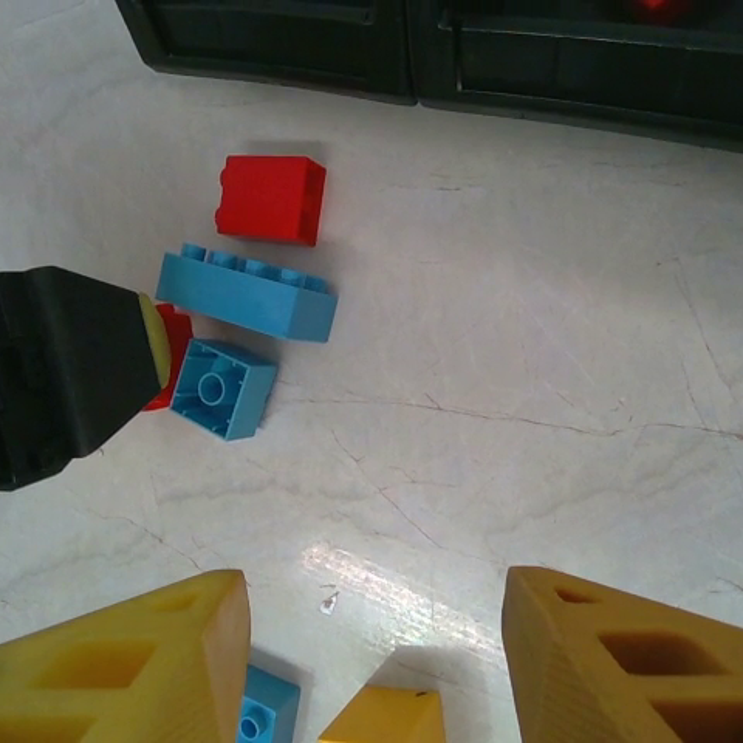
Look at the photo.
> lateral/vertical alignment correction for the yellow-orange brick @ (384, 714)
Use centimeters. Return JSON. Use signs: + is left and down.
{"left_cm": -1, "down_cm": 13}
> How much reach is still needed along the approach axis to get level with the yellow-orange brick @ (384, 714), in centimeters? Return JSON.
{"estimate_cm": 7}
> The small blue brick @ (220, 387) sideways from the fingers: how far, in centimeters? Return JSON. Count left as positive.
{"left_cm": 6}
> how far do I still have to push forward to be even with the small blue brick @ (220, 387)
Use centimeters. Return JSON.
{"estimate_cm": 15}
